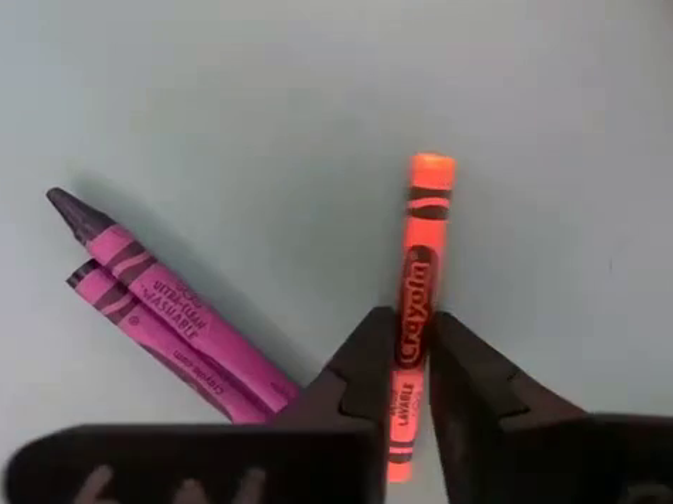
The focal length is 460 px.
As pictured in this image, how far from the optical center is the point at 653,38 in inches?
3.48

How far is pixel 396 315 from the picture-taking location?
4.08 inches

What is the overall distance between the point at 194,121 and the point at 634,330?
0.110 m

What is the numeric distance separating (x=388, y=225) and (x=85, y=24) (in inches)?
2.86

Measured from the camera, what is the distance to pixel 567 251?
0.101 metres

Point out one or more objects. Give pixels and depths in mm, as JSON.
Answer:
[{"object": "orange crayon", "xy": [411, 316], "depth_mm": 101}]

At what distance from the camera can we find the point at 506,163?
9.6 cm

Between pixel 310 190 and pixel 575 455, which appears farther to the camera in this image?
pixel 310 190

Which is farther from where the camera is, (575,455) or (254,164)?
(254,164)

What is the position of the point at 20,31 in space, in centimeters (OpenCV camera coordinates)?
(-6.2, -4.3, 9.3)

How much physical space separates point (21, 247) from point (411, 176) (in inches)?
3.44

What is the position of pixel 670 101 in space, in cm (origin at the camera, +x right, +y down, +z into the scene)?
(6.9, -3.1, 9.2)

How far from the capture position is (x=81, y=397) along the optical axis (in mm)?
116

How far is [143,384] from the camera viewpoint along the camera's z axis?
115mm

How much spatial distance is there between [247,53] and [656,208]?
0.307 feet

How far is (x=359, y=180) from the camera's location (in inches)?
3.89

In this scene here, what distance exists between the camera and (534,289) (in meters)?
0.103

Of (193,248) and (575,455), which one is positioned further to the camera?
(193,248)
